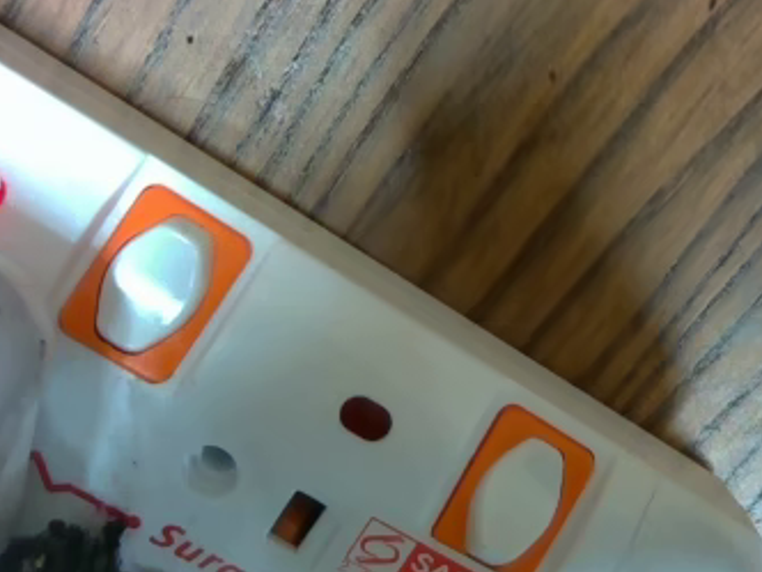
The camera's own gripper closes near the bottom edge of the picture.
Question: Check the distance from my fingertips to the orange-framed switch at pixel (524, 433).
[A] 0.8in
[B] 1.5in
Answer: [A]

